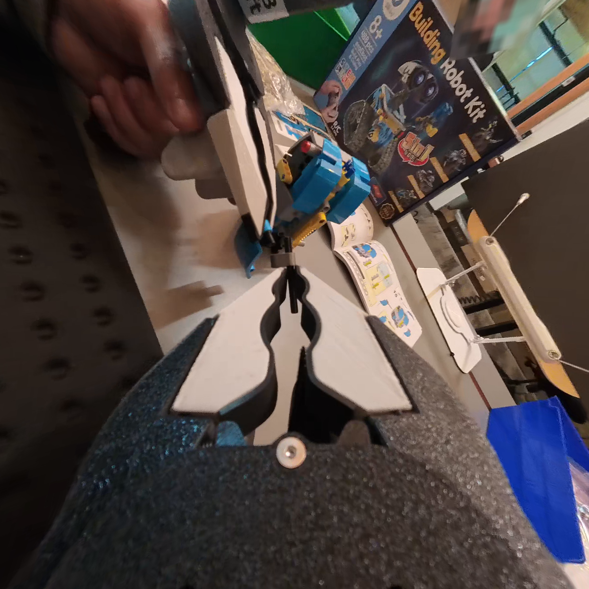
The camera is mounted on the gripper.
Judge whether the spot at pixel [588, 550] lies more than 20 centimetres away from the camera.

yep

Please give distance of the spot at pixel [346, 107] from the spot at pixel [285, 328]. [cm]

around 48.3 centimetres

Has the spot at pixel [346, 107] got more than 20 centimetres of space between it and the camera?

yep

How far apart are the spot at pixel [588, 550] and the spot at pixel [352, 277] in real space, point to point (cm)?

around 41.3 centimetres

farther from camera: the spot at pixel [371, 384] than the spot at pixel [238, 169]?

nope

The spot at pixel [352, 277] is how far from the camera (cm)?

around 36.1 centimetres

